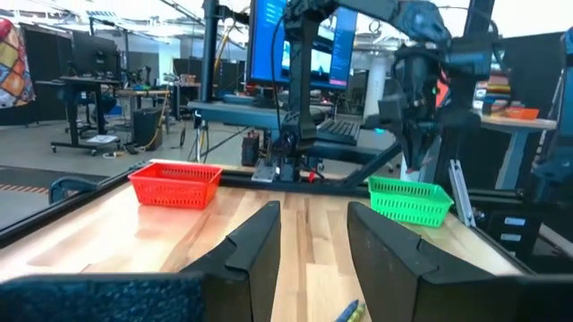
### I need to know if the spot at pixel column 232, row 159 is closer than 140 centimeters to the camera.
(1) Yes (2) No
(2)

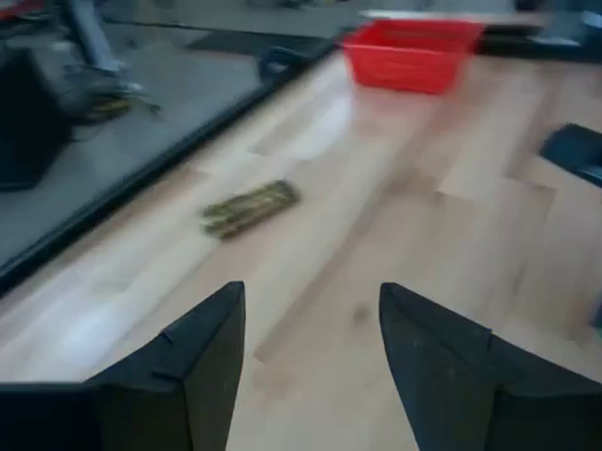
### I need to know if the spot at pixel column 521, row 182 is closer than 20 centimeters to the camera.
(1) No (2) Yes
(1)

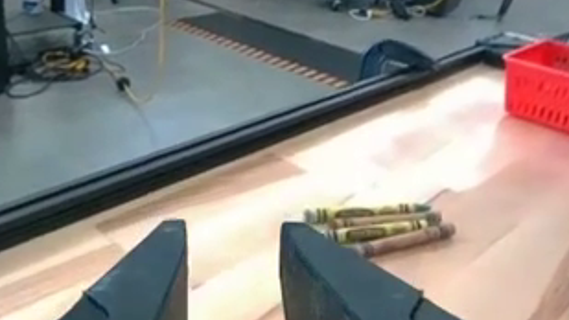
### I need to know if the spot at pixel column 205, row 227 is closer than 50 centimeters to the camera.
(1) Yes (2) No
(1)

